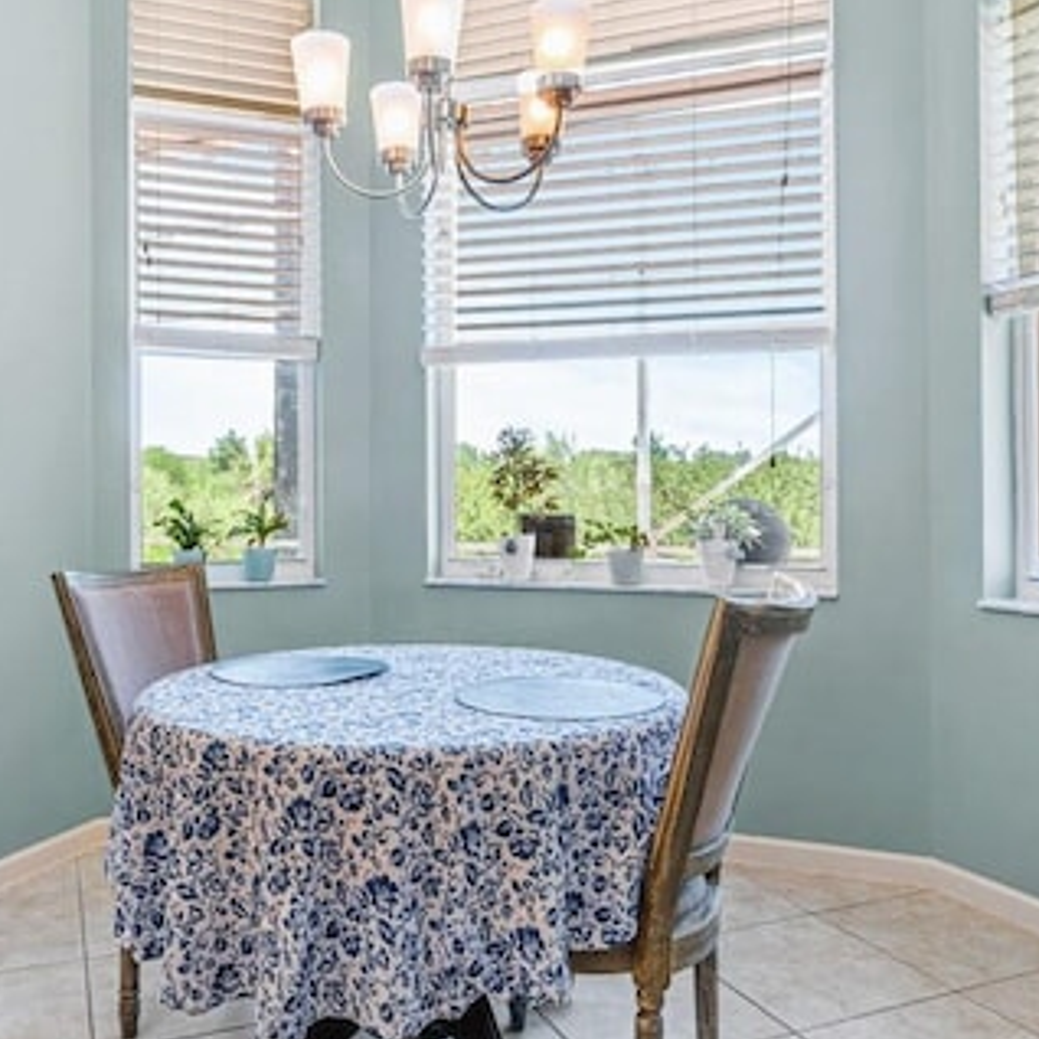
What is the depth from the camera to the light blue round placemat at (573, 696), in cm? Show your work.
Edges: (456, 698), (664, 698)
True size parallel to the image plane: about 37.6 cm
Size in the image = 664 - 456 = 208 px
Focal length: about 1100 px
Distance from the camera = focal length * true size / size in the image = 1100 * 37.6 / 208 = 198.8 cm
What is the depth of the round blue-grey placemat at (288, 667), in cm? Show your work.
Edges: (211, 669), (387, 669)
True size parallel to the image plane: about 36.3 cm
Size in the image = 387 - 211 = 176 px
Distance from the camera = focal length * true size / size in the image = 1100 * 36.3 / 176 = 226.9 cm
